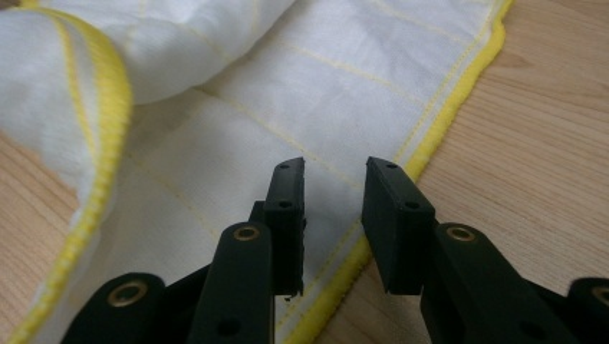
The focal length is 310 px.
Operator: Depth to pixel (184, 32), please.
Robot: Around 4.5 inches.
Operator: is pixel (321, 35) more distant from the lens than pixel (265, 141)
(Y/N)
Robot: Y.
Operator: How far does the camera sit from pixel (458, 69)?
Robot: Around 5.5 inches.
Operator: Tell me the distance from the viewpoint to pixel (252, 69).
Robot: I'd say 5.9 inches.
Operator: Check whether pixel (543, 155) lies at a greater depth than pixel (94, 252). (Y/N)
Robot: Y.
